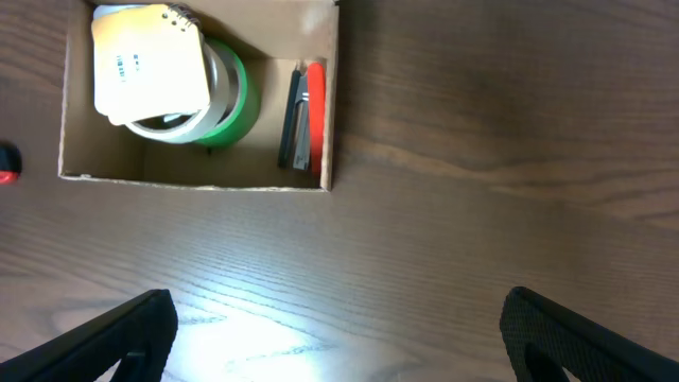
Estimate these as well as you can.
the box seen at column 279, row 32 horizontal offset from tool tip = Left: 5 cm
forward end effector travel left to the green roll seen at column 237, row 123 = 22 cm
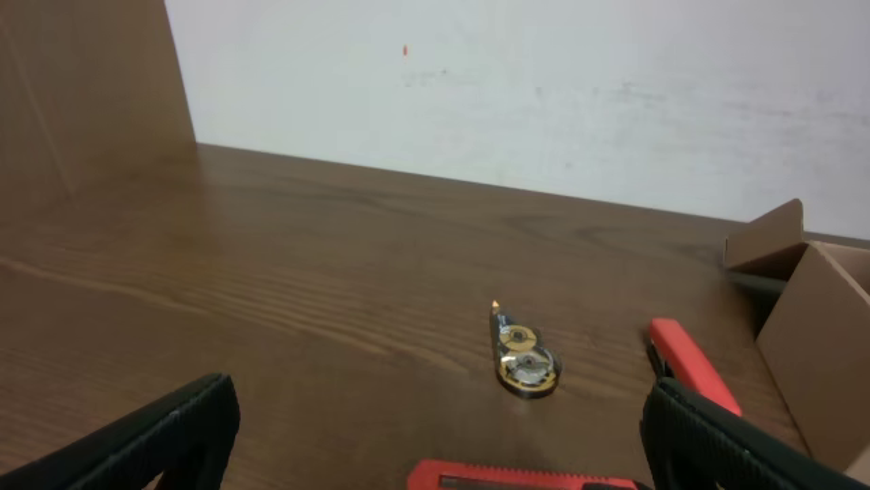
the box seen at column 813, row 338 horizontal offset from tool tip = Right: 26 cm
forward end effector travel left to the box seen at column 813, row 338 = 17 cm
